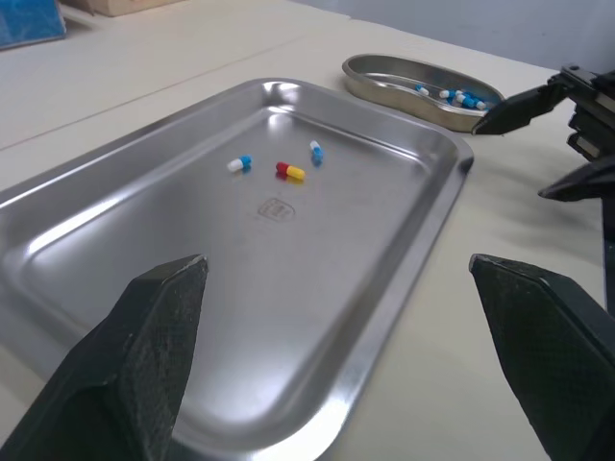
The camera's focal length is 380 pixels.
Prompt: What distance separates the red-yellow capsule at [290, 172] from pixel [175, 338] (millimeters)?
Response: Close to 207 millimeters.

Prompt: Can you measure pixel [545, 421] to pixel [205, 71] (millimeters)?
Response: Looks like 424 millimeters.

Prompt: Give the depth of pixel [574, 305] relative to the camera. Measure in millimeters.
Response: The depth is 67 millimeters.

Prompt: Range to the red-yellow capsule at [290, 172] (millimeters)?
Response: Estimated at 274 millimeters.

